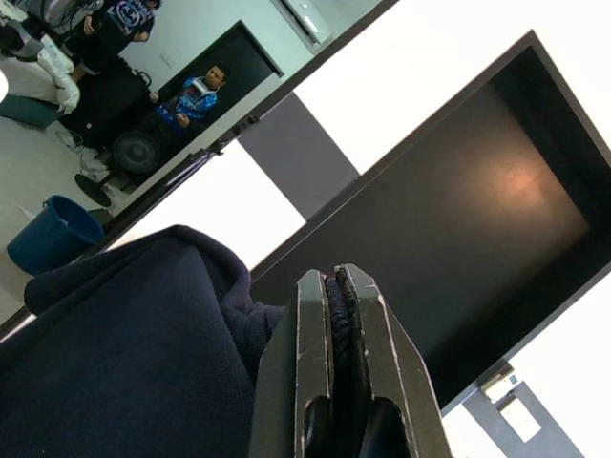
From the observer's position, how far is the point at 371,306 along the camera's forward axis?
0.08m

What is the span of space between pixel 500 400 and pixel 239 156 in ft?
3.62

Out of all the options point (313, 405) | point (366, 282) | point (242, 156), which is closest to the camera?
point (313, 405)

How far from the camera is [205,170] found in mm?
988

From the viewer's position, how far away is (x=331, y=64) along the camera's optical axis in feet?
3.41

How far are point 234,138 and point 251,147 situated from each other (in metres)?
0.05

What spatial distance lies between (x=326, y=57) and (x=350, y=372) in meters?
1.10

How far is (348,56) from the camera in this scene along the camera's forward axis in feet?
3.43

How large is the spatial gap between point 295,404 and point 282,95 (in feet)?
3.45

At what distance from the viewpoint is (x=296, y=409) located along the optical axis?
0.206 ft

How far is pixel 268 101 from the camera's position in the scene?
1037 mm

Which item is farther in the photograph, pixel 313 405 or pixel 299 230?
pixel 299 230

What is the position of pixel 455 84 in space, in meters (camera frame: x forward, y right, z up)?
(1.106, 0.424, 0.419)

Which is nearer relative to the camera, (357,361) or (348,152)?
(357,361)

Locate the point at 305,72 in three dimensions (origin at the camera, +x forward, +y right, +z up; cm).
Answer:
(105.1, -0.7, 42.8)

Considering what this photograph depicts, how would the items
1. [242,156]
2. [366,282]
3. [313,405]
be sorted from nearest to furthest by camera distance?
[313,405], [366,282], [242,156]

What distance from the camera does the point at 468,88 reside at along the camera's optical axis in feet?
3.65

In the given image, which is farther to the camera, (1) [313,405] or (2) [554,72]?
(2) [554,72]

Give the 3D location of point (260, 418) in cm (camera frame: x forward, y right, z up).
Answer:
(6.4, -0.8, -3.2)

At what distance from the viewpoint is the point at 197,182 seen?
38.84 inches

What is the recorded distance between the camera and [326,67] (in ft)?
3.40

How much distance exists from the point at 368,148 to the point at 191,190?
491mm
